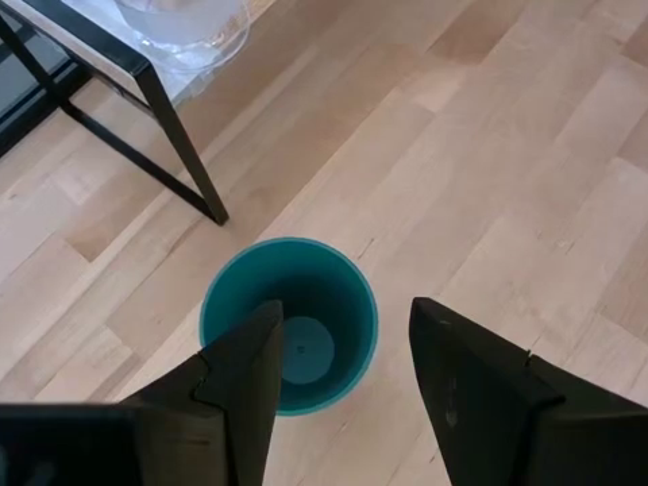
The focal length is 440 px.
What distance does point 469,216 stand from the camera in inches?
14.32

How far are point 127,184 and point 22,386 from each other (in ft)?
0.588

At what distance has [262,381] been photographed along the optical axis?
0.083m

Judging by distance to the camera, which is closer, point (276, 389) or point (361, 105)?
point (276, 389)

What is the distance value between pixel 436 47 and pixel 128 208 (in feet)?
1.064

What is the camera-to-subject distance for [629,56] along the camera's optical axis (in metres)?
0.427

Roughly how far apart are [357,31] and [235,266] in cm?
31.8

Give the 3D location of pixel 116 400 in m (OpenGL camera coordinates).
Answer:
(-0.152, -0.116, -0.309)

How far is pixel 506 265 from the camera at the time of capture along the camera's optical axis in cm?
34.9

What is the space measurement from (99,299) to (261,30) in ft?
0.982

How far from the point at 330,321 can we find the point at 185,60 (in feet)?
0.629

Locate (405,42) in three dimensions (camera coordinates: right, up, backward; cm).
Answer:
(7.9, 19.5, -43.1)

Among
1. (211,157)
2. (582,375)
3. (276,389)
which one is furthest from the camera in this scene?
(211,157)

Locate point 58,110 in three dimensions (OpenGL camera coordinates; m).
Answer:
(-0.252, 0.126, -0.398)

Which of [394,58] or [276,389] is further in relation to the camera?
[394,58]

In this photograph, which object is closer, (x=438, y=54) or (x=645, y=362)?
(x=645, y=362)

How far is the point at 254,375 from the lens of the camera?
0.077m

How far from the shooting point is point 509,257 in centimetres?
35.2

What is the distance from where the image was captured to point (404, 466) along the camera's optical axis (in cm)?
29.7

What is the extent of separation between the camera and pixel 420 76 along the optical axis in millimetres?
416

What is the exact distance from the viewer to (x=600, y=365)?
0.322 m

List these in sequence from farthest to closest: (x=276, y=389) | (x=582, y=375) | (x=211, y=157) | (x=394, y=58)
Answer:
(x=394, y=58) → (x=211, y=157) → (x=582, y=375) → (x=276, y=389)

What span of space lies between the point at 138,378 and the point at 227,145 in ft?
0.682
